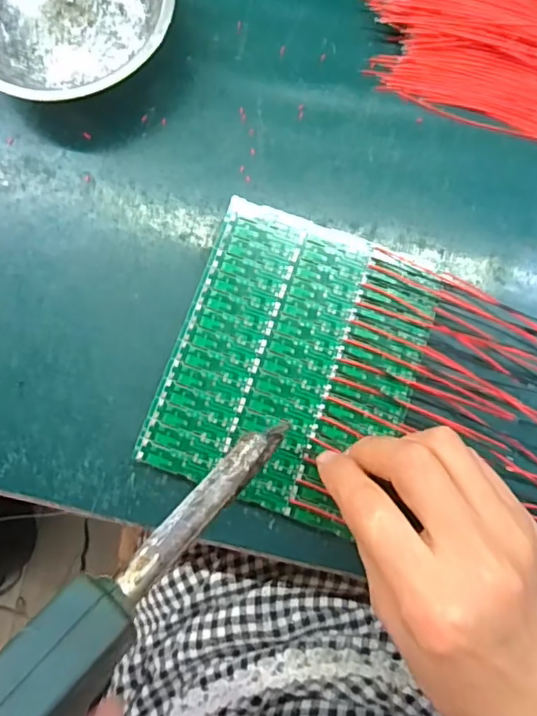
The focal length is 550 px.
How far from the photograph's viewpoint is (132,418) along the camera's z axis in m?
0.312

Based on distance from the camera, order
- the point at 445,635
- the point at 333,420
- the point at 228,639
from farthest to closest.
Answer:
the point at 228,639 > the point at 333,420 > the point at 445,635

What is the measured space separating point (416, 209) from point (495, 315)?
76 millimetres

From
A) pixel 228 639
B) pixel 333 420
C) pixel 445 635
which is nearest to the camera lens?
pixel 445 635

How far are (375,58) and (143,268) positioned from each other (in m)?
0.191

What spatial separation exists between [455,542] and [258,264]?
0.541 ft

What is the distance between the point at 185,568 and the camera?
408mm

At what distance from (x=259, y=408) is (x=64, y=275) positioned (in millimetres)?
138

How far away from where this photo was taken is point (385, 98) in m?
0.319

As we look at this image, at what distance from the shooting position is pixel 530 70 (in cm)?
30.6

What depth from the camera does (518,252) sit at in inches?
12.24

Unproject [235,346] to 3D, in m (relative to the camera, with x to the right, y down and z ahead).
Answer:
(-0.018, -0.007, 0.299)

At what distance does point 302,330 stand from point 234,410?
0.056m

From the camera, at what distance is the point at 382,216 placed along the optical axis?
31.6cm

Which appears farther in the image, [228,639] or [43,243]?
[228,639]

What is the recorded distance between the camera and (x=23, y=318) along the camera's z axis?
31.7 centimetres

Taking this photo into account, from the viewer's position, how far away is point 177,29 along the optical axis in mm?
325

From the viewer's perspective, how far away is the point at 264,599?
37.0 centimetres

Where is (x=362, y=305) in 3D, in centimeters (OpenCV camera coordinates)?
(5.1, -2.9, 29.9)

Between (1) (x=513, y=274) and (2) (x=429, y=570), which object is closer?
(2) (x=429, y=570)

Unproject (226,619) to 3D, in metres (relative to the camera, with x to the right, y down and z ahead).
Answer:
(-0.026, 0.160, 0.370)

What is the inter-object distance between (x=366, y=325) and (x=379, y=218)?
0.222ft

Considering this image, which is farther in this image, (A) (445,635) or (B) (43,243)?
(B) (43,243)
